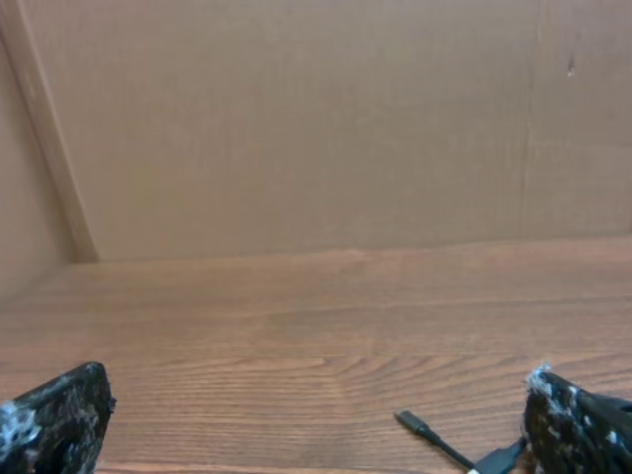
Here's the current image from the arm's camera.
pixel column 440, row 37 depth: 52.6 centimeters.
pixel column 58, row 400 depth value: 7.8 centimeters.
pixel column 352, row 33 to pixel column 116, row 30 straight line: 31.7 centimeters.
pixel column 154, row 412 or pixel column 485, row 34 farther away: Pixel column 485, row 34.
